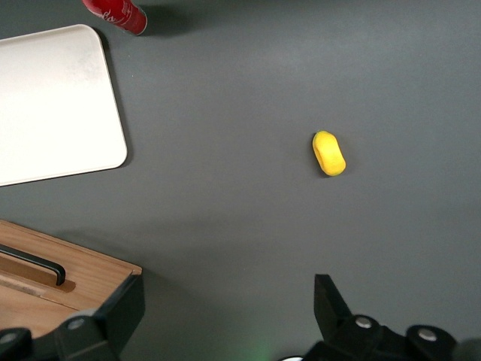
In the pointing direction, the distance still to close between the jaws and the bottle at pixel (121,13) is 31.3 centimetres.
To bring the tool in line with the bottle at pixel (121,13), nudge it left.
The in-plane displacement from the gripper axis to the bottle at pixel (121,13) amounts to 17.7 centimetres left and 26.8 centimetres up.
